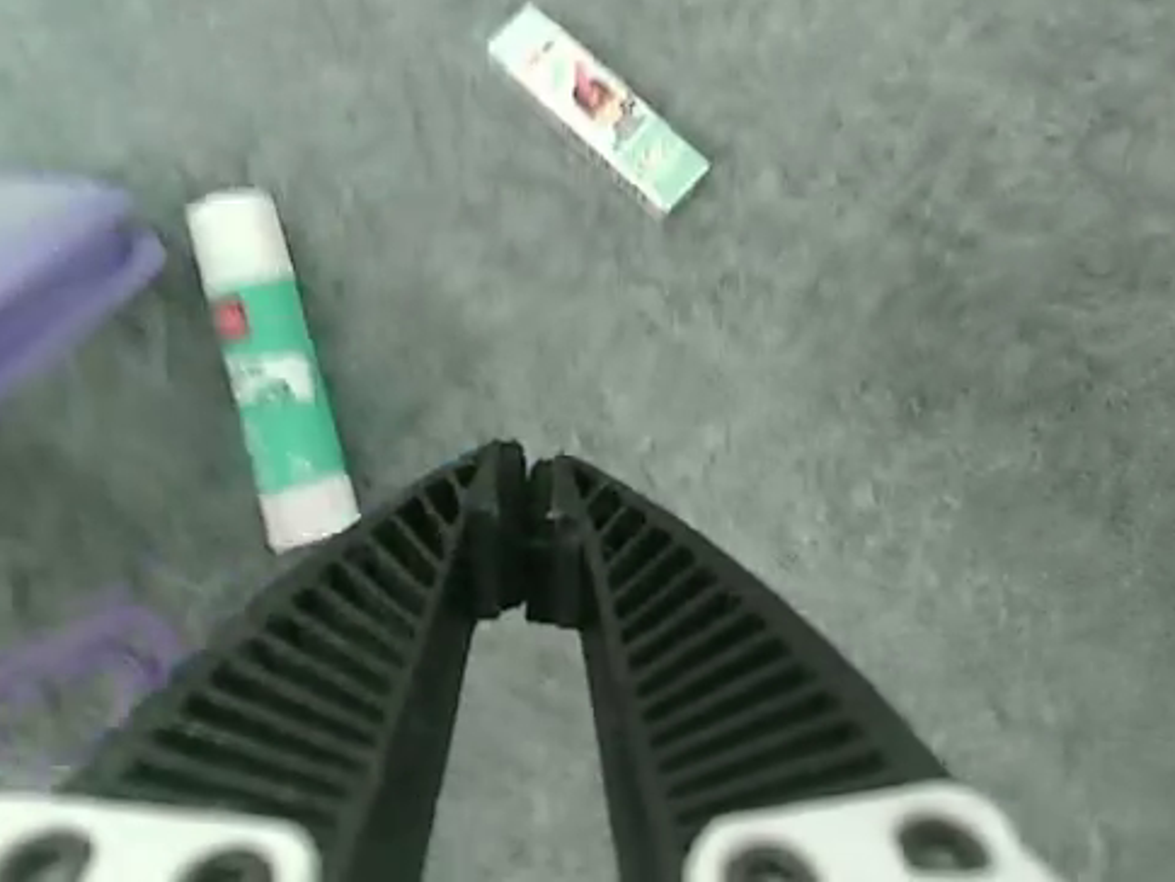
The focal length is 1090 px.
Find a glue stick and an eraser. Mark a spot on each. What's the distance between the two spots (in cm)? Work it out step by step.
Glue stick: pixel (236, 226), depth ≈ 26.3 cm
Eraser: pixel (585, 95), depth ≈ 28.1 cm
Difference in the image plane ≈ 9.0 cm
Depth difference = 28.1 - 26.3 = 1.8 cm
Distance = √(difference in the image plane² + depth difference²) = √(9.0² + 1.8²) = 9.2 cm
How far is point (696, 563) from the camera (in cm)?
11.0
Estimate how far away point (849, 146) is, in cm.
28.2
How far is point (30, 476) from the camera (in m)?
0.260
